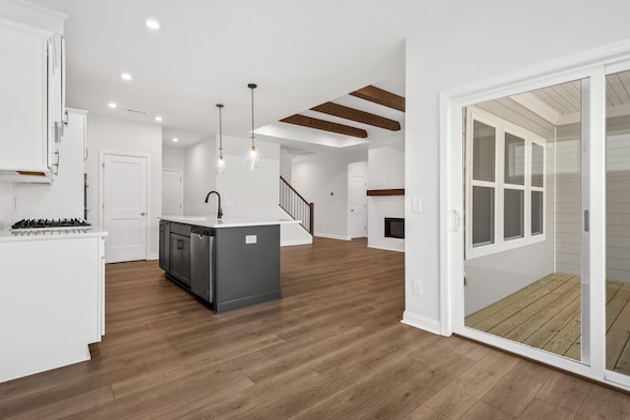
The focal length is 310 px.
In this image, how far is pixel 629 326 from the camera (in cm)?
198

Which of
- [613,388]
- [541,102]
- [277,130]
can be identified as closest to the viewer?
[613,388]

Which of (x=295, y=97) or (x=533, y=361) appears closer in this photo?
(x=533, y=361)

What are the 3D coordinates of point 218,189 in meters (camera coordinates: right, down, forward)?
(-2.22, -0.47, 7.20)

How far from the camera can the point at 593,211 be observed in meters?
2.05

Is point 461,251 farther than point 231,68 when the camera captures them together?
No

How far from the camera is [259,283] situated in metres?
3.61

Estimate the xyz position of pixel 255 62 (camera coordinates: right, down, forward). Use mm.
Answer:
(-692, -1699, 3573)

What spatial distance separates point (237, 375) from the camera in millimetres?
2103

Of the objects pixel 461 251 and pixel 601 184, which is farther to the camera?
pixel 461 251

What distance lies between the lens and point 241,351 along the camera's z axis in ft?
8.06

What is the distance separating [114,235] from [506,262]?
20.7ft

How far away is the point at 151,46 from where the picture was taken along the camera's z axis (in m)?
3.17

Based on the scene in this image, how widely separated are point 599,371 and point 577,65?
1.96 meters

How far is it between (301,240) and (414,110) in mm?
6110

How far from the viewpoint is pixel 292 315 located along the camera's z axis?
3225mm

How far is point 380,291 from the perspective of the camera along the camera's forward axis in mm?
4135

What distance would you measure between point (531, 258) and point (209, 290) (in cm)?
300

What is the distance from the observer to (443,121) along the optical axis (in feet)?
8.85

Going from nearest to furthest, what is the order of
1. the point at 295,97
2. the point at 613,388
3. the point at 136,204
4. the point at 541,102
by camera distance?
the point at 613,388 < the point at 541,102 < the point at 295,97 < the point at 136,204

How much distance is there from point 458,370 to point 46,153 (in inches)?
127

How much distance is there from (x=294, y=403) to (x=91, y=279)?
5.58 ft

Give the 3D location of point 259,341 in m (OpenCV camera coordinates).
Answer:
(-0.46, 1.09, 2.63)
